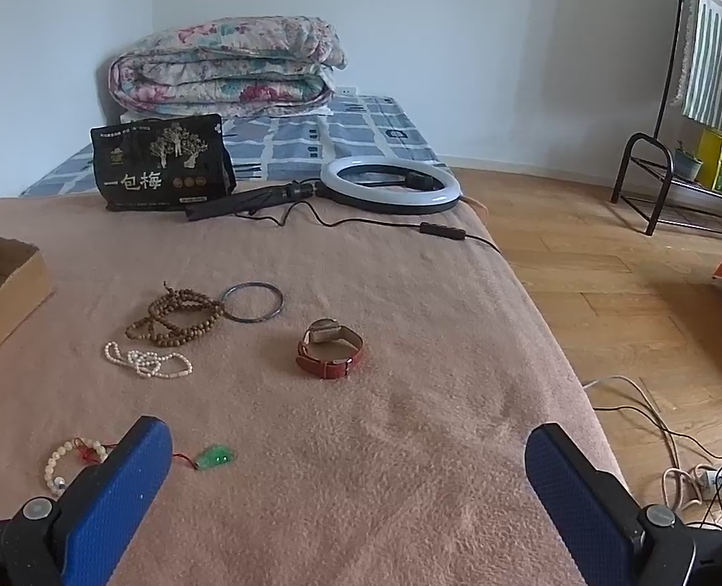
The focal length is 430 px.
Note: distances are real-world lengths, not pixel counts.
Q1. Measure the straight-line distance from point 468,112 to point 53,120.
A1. approximately 160.8 centimetres

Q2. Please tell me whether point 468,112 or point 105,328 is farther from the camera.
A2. point 468,112

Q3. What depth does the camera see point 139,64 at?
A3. approximately 105.1 centimetres

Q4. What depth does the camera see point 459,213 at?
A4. approximately 70.4 centimetres

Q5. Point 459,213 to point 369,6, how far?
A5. approximately 126.6 centimetres

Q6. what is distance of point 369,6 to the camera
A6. approximately 144.4 centimetres

